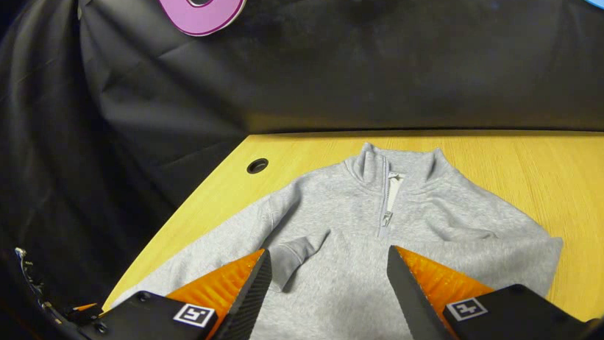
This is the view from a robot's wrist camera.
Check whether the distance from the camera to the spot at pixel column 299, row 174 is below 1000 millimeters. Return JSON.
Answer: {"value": true}
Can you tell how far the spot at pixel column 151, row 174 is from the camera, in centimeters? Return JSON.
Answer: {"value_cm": 74.5}
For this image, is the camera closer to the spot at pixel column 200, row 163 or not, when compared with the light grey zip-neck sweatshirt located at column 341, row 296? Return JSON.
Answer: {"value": false}
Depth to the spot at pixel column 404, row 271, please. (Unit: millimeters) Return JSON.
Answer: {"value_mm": 114}
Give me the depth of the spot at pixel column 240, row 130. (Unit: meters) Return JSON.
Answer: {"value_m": 0.648}
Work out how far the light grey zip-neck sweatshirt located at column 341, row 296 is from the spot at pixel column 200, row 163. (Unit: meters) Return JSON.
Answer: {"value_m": 0.644}
